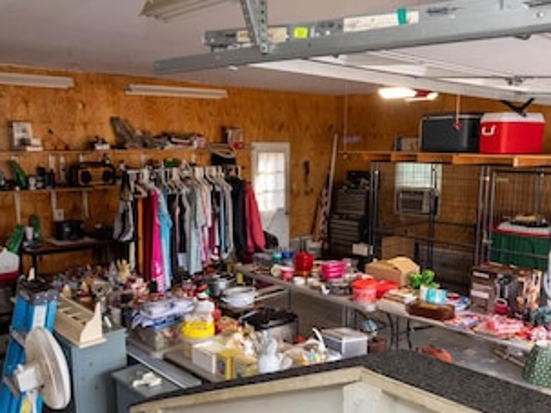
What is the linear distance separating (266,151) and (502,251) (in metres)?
3.68

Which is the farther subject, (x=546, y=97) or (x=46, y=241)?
(x=46, y=241)

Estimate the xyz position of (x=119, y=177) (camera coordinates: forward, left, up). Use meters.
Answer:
(6.30, 1.78, 0.32)

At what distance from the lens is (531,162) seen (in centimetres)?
527

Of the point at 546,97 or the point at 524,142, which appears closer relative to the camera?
the point at 546,97

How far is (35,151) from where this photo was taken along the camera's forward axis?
575cm

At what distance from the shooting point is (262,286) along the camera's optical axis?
5619 mm

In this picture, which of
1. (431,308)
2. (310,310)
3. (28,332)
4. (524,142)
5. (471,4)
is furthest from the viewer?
(310,310)

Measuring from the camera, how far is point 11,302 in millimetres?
5263

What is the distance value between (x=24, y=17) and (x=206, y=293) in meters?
2.19

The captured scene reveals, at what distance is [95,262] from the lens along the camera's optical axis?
20.9 ft

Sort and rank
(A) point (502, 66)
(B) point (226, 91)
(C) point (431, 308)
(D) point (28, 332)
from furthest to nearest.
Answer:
(B) point (226, 91) > (C) point (431, 308) > (D) point (28, 332) > (A) point (502, 66)

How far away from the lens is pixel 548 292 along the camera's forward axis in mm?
4292

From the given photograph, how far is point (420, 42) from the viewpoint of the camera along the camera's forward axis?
137 centimetres

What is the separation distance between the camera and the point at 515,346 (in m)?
3.44

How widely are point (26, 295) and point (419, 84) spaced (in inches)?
100

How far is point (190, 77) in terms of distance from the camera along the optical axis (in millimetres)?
7001

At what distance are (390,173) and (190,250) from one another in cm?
361

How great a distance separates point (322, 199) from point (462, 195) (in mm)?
2346

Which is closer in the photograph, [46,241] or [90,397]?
[90,397]

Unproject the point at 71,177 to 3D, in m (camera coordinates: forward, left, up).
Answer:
(6.03, 2.22, 0.31)

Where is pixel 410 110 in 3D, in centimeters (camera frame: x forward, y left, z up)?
(831, -200, 141)

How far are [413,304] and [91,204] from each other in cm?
399
